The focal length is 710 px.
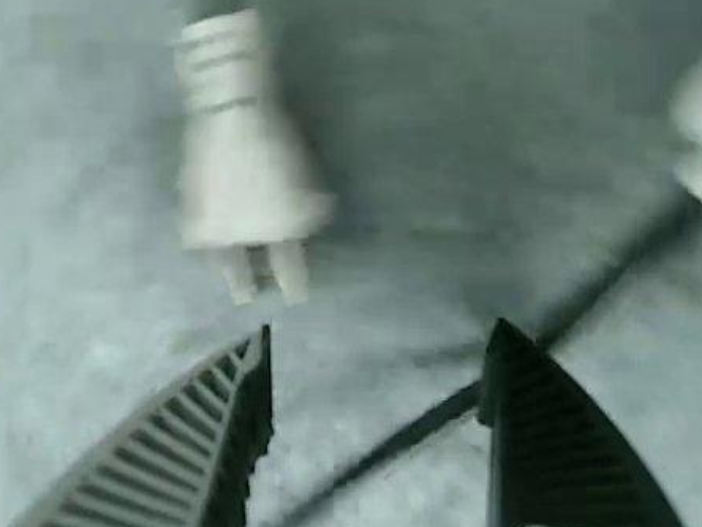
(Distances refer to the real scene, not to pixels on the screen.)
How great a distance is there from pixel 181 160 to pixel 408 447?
7.3 cm

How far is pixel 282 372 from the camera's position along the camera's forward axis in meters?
0.15

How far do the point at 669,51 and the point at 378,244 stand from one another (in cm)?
5.7

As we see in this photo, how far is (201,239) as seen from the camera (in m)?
0.13

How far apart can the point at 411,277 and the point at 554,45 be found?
47 millimetres

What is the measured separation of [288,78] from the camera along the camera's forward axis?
0.409 ft

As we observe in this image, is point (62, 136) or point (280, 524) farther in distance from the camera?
point (280, 524)

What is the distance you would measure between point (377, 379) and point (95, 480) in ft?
0.21

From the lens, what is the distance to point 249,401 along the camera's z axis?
0.11 meters

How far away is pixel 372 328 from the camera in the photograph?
0.454ft

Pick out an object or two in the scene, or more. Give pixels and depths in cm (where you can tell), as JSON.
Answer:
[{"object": "white two-prong plug", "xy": [241, 165], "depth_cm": 12.4}, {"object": "black cord", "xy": [391, 440]}]

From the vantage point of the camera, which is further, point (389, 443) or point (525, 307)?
point (389, 443)

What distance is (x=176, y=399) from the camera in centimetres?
10.6

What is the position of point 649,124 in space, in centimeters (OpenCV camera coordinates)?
(4.6, -2.1, 11.0)

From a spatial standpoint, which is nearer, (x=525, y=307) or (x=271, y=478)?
(x=525, y=307)

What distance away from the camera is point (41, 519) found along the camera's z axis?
3.33 inches

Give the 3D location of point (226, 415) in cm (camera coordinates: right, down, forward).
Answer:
(-1.8, 2.2, 10.3)

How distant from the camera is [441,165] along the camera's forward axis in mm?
122
